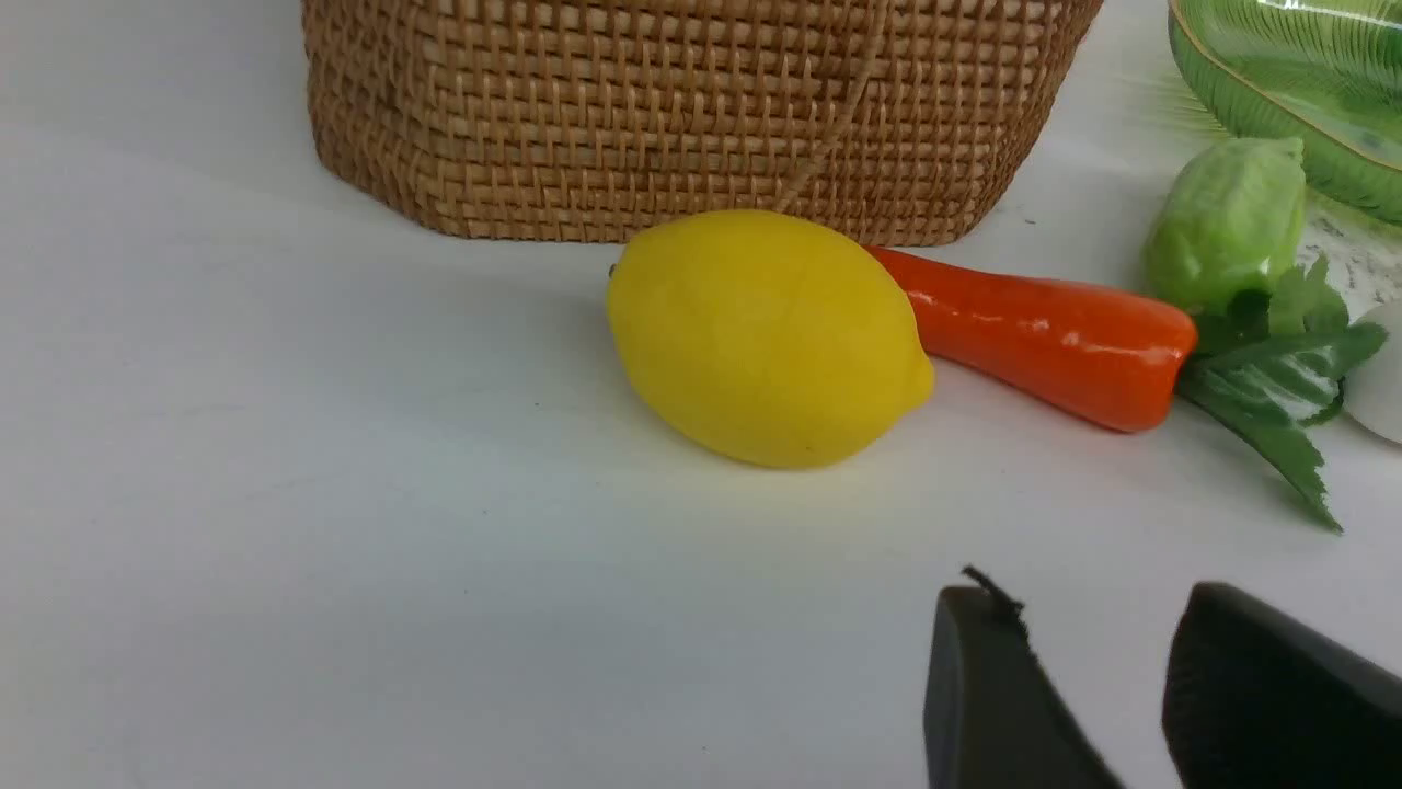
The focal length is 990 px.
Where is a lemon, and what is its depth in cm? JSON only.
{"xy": [767, 334], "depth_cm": 23.9}
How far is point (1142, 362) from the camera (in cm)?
29.7
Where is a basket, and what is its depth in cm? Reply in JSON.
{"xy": [658, 109], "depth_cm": 29.3}
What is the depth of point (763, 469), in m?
0.282
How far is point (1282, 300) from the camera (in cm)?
32.8
